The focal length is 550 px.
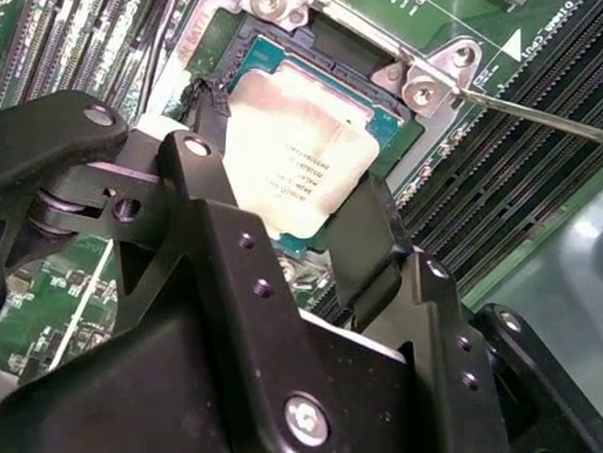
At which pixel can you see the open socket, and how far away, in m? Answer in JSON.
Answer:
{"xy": [262, 35], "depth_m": 0.136}

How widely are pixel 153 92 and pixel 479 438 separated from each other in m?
0.112

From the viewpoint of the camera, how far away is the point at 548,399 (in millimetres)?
108

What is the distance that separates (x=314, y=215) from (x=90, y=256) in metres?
0.078

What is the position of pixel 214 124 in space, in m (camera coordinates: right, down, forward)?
(-0.021, -0.025, 0.129)

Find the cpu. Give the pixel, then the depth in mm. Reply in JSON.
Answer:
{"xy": [302, 161], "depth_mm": 151}

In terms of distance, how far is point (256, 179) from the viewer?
0.153m

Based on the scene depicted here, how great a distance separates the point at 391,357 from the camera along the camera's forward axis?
99 mm

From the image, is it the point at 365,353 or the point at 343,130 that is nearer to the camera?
the point at 365,353

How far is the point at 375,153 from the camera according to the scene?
0.149 metres

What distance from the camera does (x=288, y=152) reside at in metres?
0.150

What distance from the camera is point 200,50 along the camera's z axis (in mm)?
139

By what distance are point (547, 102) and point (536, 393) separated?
0.266 feet

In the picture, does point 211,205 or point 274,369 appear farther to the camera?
point 211,205

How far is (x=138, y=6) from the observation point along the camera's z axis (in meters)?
0.131

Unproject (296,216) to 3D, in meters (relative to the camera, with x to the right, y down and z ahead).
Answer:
(-0.002, -0.003, 0.160)

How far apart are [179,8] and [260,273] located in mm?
83

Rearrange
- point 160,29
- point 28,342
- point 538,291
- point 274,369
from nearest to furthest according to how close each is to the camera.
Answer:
1. point 274,369
2. point 160,29
3. point 538,291
4. point 28,342

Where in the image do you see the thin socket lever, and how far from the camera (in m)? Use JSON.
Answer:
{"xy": [578, 128], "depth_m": 0.114}

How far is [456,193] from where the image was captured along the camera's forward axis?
168mm
